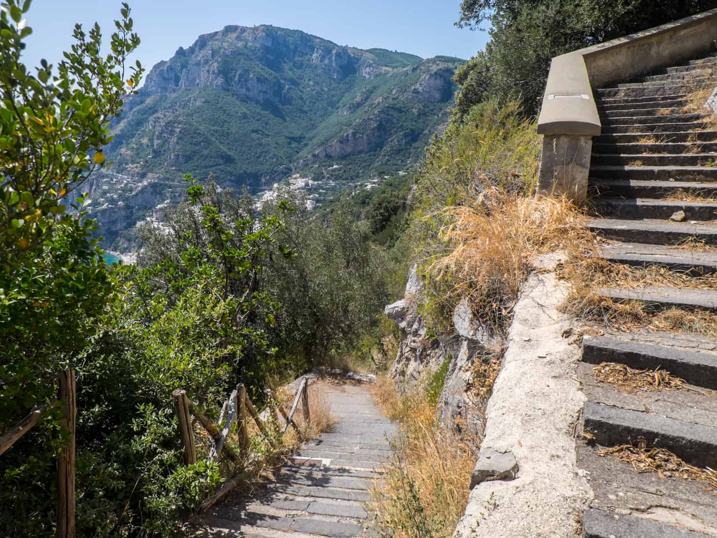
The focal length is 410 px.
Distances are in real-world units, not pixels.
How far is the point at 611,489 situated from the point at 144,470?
3334mm

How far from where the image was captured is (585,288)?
3207 mm

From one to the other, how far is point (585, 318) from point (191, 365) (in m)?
3.54

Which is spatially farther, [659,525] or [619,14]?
[619,14]

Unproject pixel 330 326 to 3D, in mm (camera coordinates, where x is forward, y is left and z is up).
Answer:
(13081, 920, -1841)

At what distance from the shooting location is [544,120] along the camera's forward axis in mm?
4538

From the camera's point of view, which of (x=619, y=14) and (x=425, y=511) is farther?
(x=619, y=14)

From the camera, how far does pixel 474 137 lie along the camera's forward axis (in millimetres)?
6935

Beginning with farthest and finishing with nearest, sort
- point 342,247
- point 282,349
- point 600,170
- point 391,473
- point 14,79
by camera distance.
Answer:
point 342,247
point 282,349
point 600,170
point 391,473
point 14,79

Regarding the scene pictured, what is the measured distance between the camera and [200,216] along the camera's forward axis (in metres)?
11.5

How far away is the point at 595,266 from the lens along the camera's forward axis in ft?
11.7

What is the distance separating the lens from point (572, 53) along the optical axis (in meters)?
7.32

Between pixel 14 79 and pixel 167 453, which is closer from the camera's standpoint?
pixel 14 79

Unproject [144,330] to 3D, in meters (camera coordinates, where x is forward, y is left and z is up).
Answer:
(4.04, 2.18, -0.63)

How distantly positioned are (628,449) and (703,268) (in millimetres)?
2041

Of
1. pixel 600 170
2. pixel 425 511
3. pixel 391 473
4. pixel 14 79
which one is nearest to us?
pixel 14 79

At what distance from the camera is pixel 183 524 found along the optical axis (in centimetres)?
362

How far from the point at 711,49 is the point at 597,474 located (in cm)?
1002

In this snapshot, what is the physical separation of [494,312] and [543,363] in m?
1.21

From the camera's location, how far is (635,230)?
4075 mm

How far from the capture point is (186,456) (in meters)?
3.82

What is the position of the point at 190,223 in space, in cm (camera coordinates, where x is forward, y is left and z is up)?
(1181, 498, 134)

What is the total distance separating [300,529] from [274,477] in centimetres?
144
